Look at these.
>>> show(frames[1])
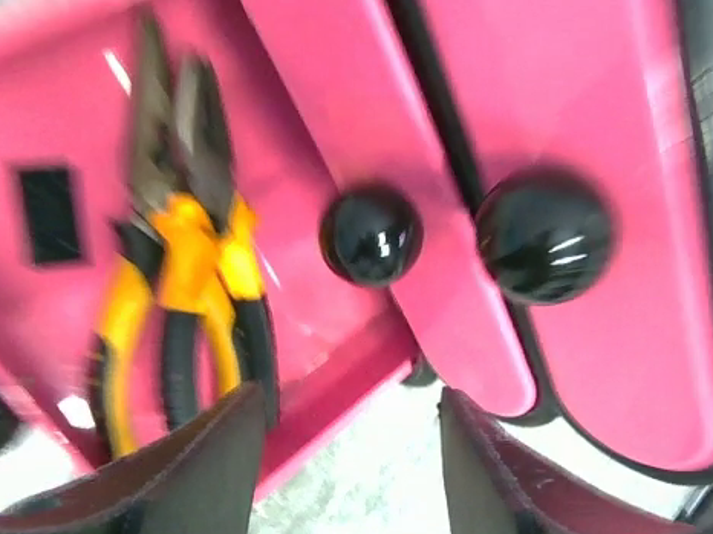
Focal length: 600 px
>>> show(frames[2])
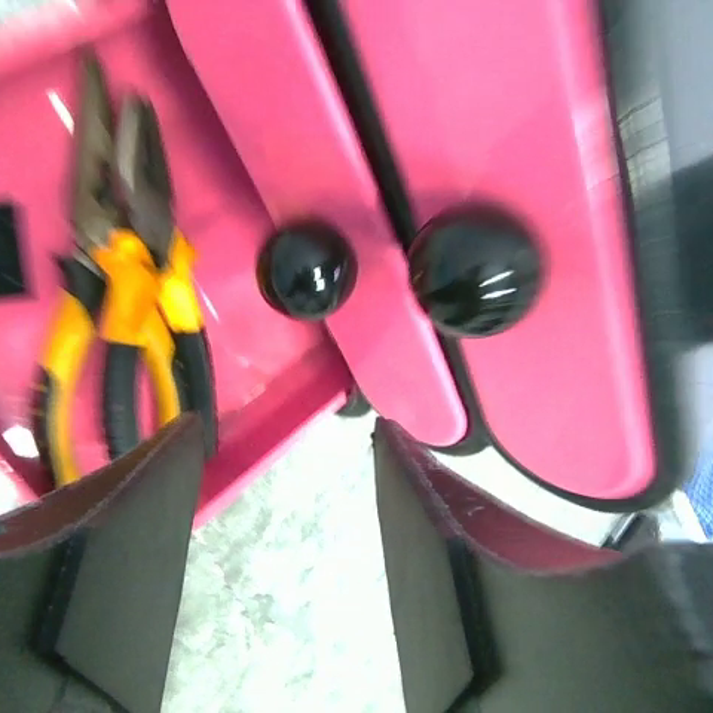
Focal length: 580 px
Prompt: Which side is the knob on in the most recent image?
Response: right

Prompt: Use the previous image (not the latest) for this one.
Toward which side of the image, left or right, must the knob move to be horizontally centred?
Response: left

